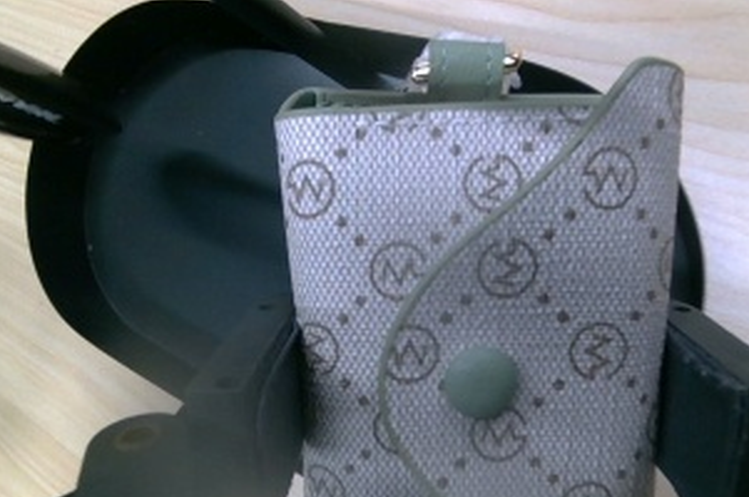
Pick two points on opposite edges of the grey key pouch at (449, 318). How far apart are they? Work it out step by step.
Physical span ≈ 5.4 cm
Opposite edges: (297, 318), (665, 318)
Span in the image = 665 - 297 = 368 px
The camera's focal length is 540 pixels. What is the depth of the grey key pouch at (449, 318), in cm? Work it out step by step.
Distance = focal length * physical span / span in the image = 540 * 5.4 / 368 = 7.9 cm
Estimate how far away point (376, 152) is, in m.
0.073
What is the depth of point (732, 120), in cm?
16.5
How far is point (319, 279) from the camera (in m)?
0.078
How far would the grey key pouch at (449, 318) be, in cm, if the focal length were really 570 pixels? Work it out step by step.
Distance = focal length * physical span / span in the image = 570 * 5.4 / 368 = 8.4 cm
